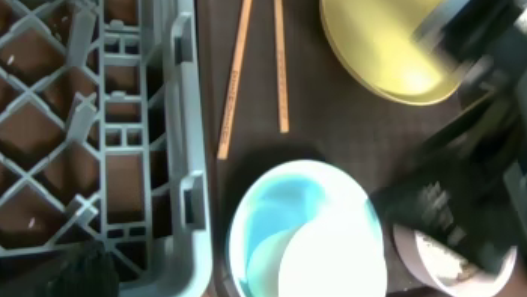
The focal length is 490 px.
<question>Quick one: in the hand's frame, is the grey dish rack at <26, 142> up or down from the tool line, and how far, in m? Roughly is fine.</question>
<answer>0.09m down.</answer>
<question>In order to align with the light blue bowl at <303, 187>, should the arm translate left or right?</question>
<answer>Left.</answer>
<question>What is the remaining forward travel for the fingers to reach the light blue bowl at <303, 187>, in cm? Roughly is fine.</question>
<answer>23cm.</answer>
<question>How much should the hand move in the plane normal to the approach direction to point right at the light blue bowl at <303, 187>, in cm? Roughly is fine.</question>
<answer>2cm to the left, 15cm down.</answer>
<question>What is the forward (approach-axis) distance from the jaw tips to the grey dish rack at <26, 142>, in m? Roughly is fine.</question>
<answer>0.19m.</answer>
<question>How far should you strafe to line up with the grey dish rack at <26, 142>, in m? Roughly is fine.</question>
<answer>0.19m to the left.</answer>
